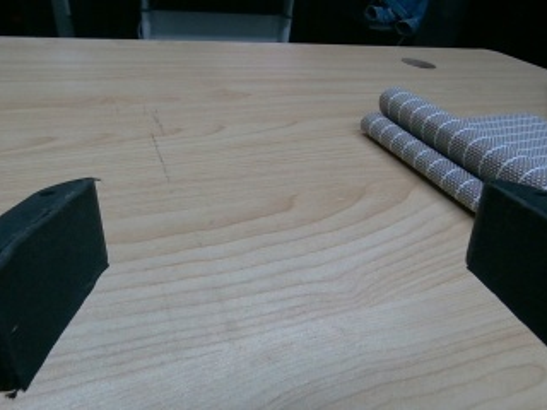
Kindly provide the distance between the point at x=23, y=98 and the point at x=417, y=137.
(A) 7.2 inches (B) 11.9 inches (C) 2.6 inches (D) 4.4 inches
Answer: B
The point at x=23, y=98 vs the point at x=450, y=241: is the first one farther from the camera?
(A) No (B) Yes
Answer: B
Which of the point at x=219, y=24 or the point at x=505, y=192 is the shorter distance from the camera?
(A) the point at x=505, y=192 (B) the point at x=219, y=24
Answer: A
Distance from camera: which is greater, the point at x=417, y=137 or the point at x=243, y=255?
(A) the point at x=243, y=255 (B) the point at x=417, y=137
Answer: B
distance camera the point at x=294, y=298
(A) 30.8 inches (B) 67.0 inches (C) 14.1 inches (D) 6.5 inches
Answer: D
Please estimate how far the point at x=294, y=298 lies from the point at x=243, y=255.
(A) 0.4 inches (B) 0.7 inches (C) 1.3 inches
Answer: C
